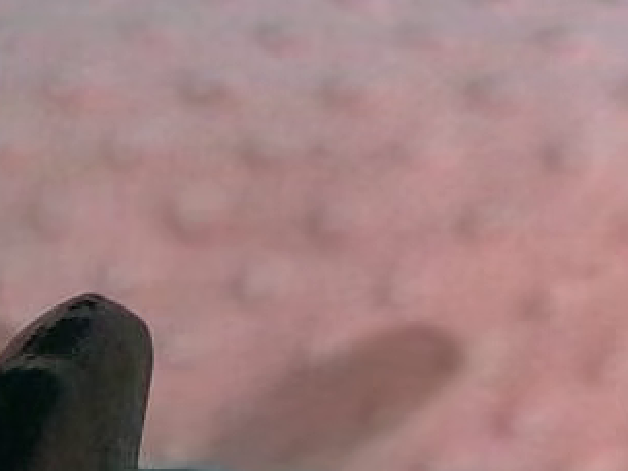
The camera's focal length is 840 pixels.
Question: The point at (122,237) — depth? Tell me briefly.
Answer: Around 152 millimeters.

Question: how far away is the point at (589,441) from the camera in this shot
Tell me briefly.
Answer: Close to 145 millimeters.

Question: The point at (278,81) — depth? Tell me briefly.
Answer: 155 millimeters, roughly.

